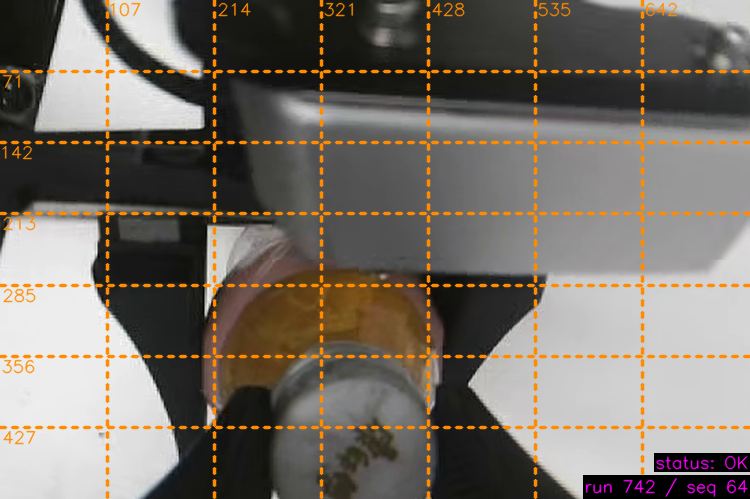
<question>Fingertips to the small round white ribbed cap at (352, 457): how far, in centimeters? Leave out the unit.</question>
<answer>1.1</answer>
